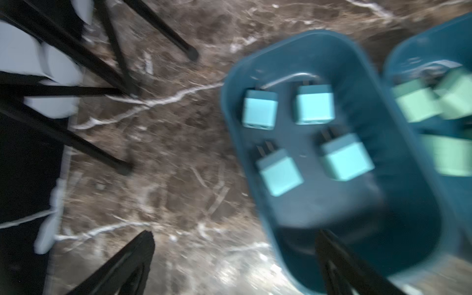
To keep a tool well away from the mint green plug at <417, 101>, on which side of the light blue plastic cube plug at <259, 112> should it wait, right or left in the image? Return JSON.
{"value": "left"}
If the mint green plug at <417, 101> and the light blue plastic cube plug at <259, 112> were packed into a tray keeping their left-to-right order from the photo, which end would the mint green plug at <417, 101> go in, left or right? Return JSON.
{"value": "right"}
